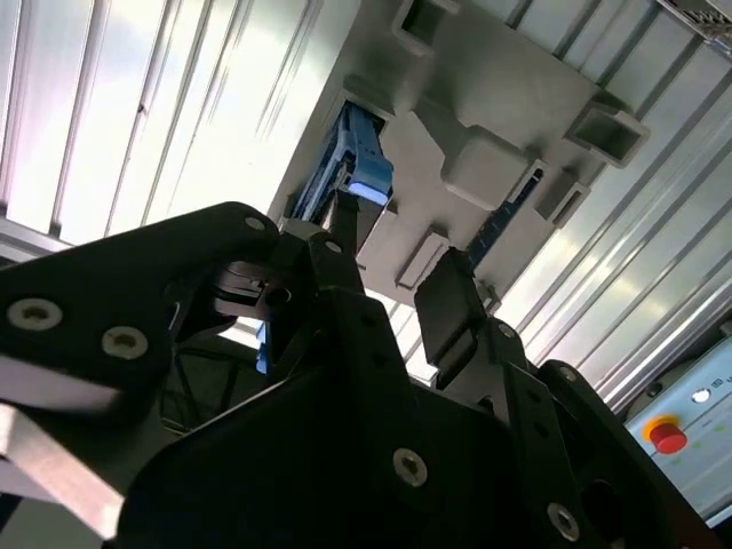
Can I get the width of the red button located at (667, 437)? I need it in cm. roughly 2.8 cm
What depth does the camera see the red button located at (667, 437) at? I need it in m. roughly 0.422 m
